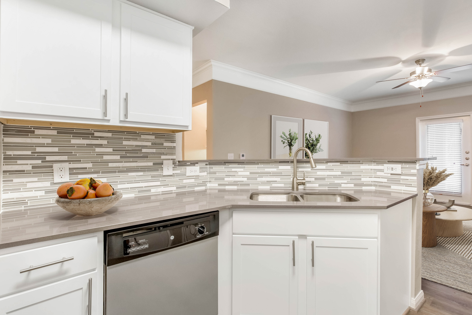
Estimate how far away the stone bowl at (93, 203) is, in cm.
112.8
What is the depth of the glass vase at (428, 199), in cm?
300.4
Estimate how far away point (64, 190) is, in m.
1.135
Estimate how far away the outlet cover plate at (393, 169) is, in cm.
188.9
